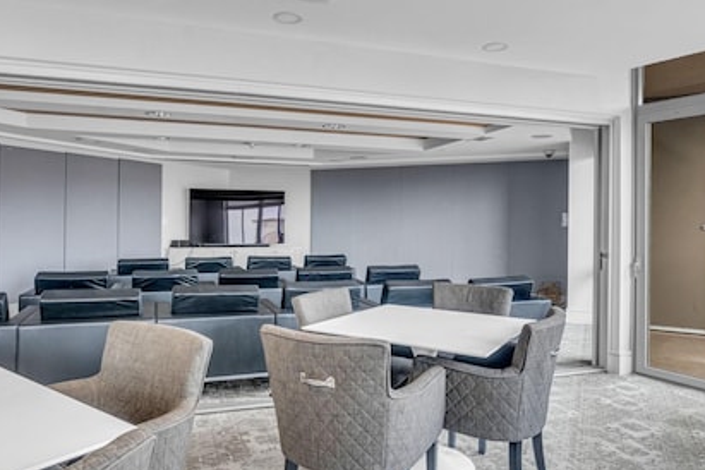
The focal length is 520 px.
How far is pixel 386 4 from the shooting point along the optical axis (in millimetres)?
2952

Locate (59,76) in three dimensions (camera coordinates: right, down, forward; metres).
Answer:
(-1.79, -0.97, 3.07)

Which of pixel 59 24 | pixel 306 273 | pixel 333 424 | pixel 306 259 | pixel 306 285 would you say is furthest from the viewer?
pixel 306 259

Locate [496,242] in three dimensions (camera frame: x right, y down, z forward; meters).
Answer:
(2.38, 0.11, 8.82)

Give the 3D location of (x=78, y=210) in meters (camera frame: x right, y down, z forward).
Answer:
(-3.92, -0.37, 7.35)

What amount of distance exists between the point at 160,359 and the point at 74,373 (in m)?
1.62

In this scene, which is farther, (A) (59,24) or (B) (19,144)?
(B) (19,144)

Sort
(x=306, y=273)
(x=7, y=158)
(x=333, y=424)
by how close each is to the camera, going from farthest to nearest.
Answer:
(x=7, y=158) → (x=306, y=273) → (x=333, y=424)

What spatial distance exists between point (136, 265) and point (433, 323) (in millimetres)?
4651

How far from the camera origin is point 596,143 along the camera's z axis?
4.75m

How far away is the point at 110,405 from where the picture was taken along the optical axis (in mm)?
2073

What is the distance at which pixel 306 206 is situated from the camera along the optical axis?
9.80 m

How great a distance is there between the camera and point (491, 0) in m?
2.90

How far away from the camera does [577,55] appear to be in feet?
12.8

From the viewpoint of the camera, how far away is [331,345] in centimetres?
187

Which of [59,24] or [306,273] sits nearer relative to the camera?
[59,24]

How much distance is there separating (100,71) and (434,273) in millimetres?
6894

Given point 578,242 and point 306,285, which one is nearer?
point 306,285

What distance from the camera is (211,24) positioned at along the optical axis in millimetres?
3254

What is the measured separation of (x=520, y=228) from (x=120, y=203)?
6.33 metres

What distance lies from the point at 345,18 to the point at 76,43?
1641mm

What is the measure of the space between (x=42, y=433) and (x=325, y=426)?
934mm

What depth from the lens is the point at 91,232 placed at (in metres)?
7.50
